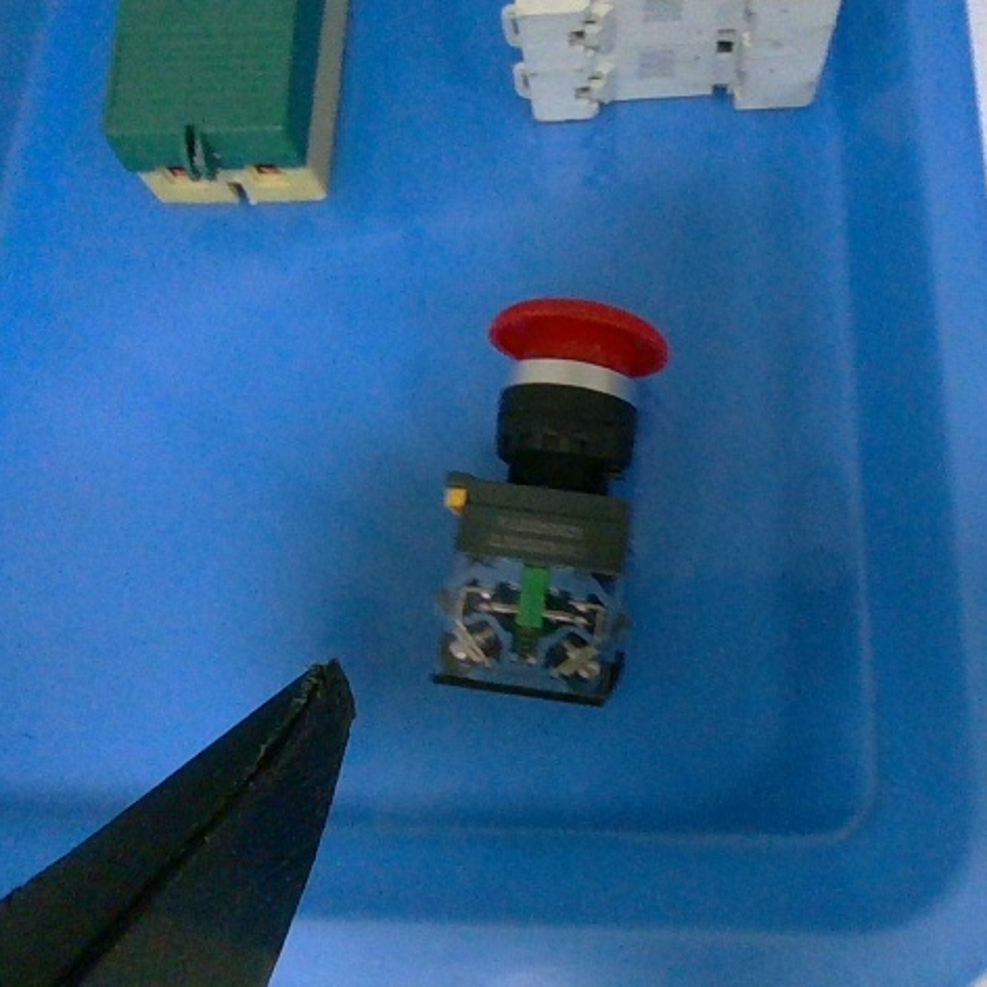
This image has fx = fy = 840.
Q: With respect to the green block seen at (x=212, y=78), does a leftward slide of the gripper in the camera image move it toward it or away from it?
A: toward it
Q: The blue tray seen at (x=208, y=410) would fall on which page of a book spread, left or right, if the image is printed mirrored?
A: right
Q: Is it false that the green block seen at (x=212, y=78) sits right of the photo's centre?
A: yes
